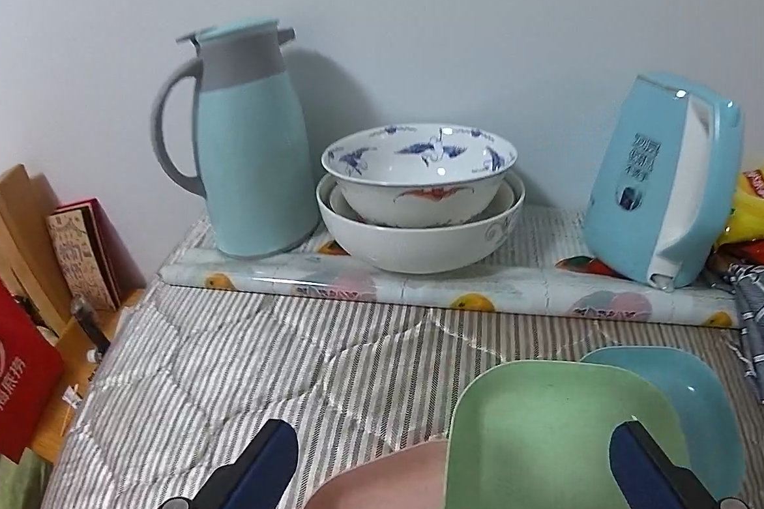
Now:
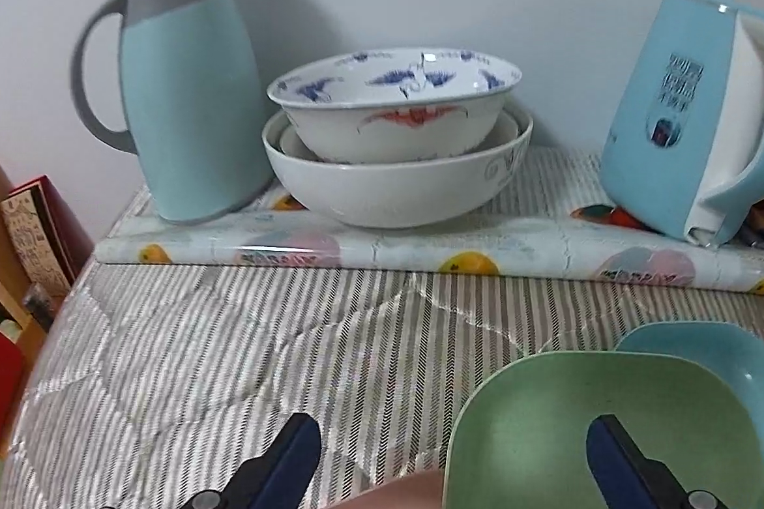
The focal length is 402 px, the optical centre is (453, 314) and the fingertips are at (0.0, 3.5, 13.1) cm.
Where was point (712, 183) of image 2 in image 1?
[667, 238]
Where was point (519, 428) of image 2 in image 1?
[502, 412]
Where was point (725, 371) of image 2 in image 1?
[667, 383]
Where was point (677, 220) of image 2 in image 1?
[641, 268]
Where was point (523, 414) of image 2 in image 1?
[505, 407]
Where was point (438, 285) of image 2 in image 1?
[449, 317]
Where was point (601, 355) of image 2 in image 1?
[562, 365]
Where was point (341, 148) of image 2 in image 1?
[379, 213]
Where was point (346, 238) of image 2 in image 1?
[381, 279]
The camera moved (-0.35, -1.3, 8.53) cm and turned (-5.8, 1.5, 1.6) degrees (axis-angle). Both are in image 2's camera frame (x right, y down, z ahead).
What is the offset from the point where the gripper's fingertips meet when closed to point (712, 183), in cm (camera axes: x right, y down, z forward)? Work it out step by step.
Match in image 1: (667, 238)
Lens distortion: too large to triangulate
Depth ≈ 23.4 cm
Right of the camera ≈ 18.6 cm
Down from the camera ≈ -9.4 cm
From the fingertips = (right, down, depth) − fingertips = (18.6, -9.4, 23.4) − (0.0, 3.5, 13.1) = (18.6, -12.9, 10.3) cm
Is that point where the fingertips would close? no
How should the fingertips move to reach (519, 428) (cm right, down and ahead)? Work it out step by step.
Match in image 1: (502, 412)
Lens distortion: small
Corrected for the turn = (502, 412) rotated by (5.8, -1.5, -1.6) degrees = (493, 368)
Disparity in y = 368 − 428 = -60 px
Pixels from centre = 368 − 314 = 54 px
Depth = (focal length × move down − pixels from centre × move ahead) / disparity = (402 × (-1.3) − 54 × 8.53) / (-60) = (-522.6 − 460.62) / (-60) = -983.22 / (-60) = 16.4 cm
Right of the camera ≈ 2.8 cm
Down from the camera ≈ 4.9 cm
From the fingertips = (right, down, depth) − fingertips = (2.8, 4.9, 16.4) − (0.0, 3.5, 13.1) = (2.8, 1.4, 3.3) cm
Is that point where the fingertips would close? no
